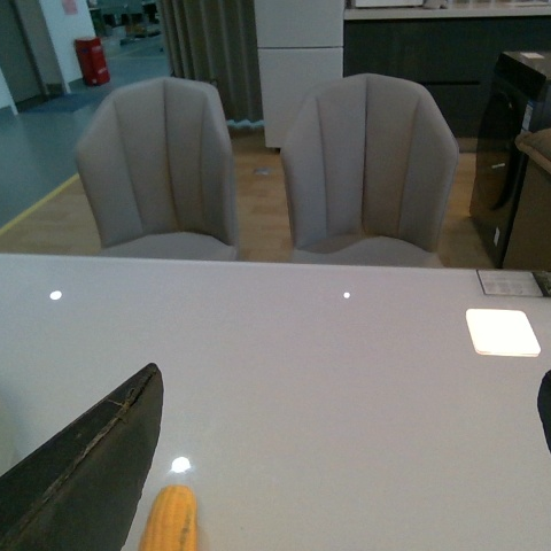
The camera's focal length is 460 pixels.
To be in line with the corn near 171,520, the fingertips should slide 13 cm to the left.
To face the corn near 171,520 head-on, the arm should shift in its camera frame down.
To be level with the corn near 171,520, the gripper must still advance 15 cm.
